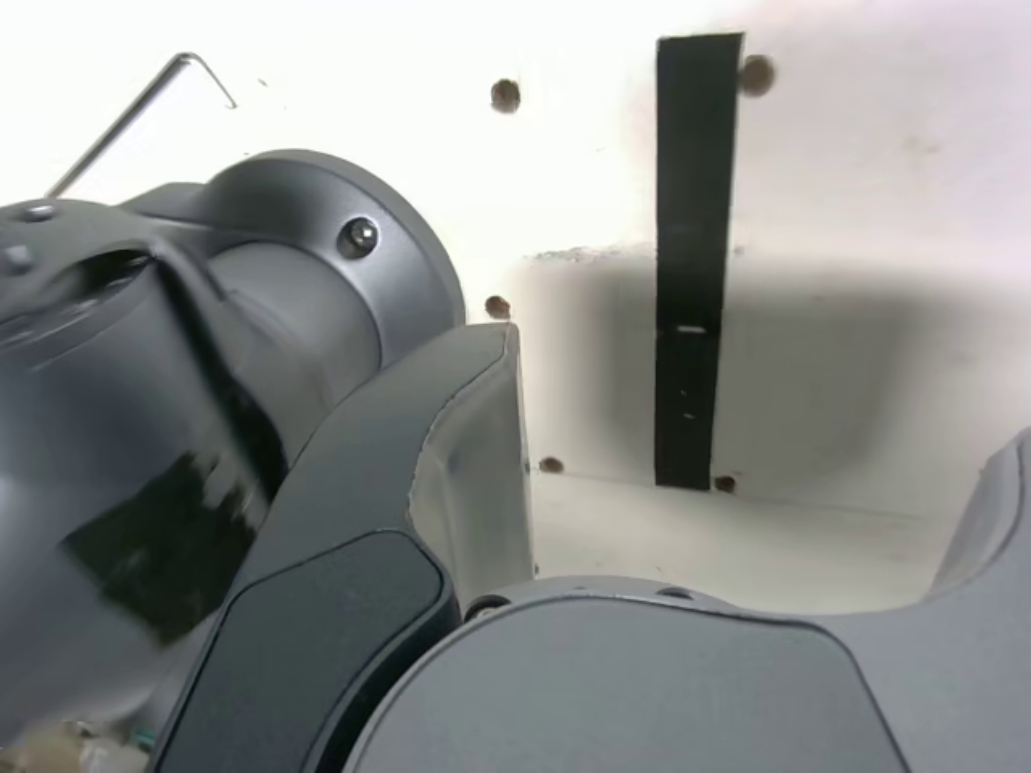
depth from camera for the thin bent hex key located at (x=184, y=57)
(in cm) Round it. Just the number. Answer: 19
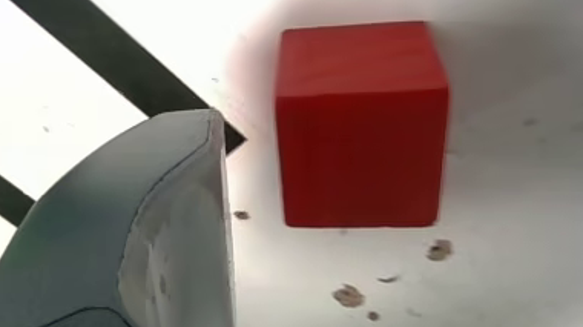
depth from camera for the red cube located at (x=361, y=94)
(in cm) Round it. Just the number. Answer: 14
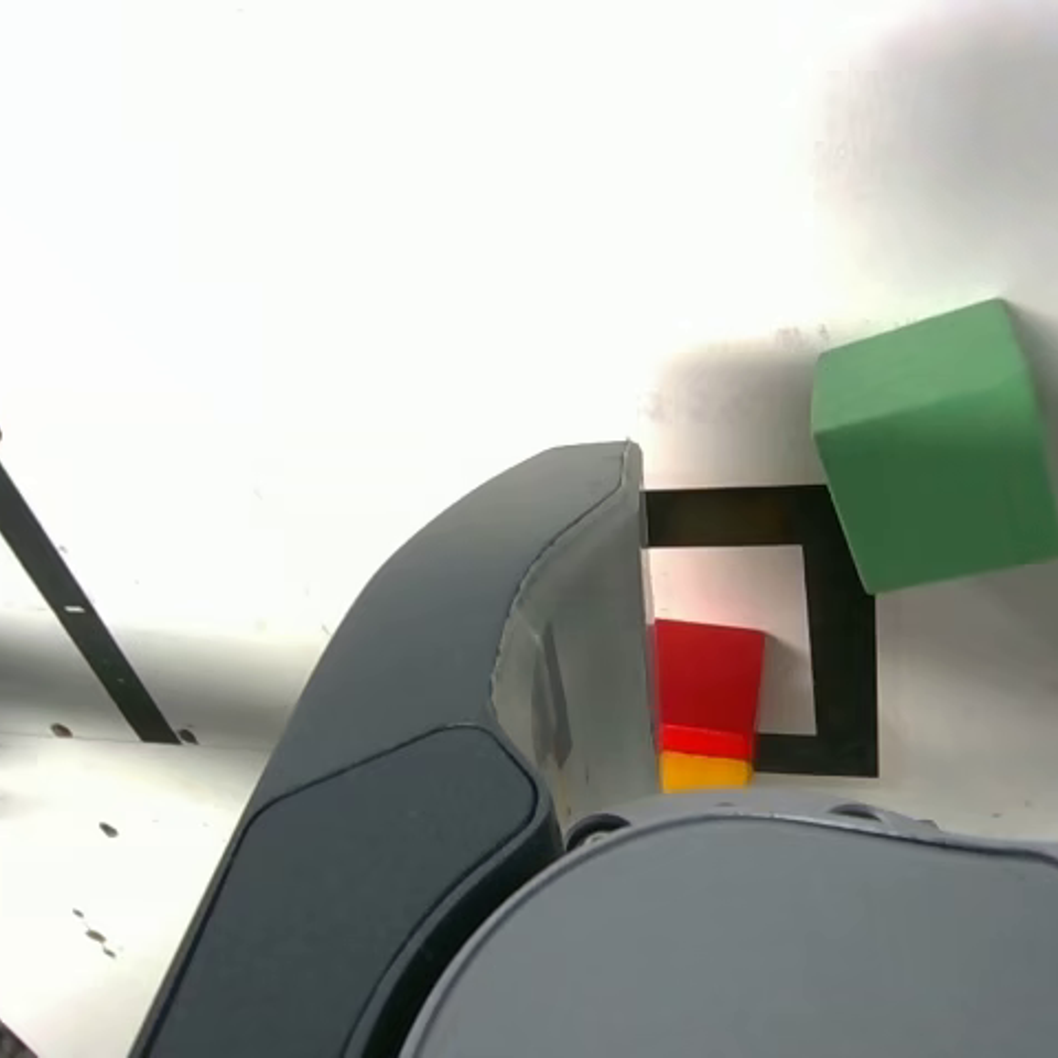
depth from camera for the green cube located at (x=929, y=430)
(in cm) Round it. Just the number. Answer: 16
